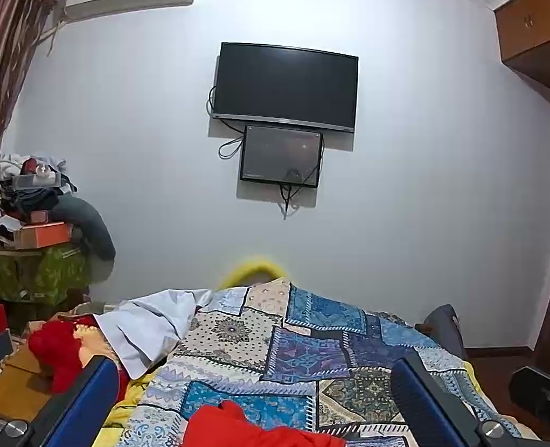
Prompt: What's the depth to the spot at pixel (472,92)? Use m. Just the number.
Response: 1.724

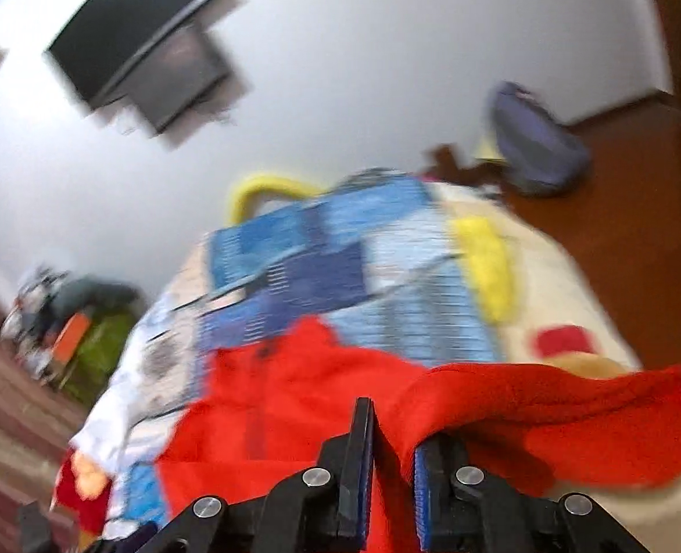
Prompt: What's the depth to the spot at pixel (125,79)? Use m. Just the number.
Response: 1.067

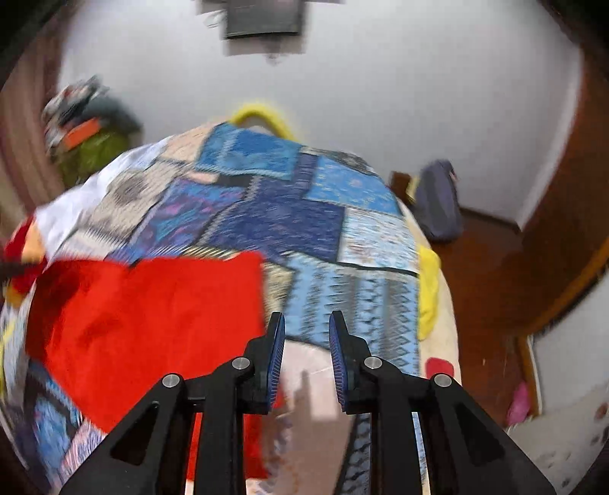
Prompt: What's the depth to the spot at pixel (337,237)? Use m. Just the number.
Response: 0.372

